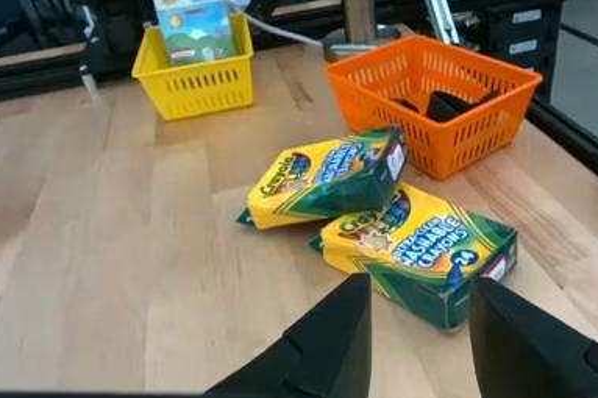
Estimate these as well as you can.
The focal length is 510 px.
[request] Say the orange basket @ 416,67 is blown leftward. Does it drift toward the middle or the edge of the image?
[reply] the middle
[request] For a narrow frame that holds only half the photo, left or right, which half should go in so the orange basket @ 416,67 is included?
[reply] right
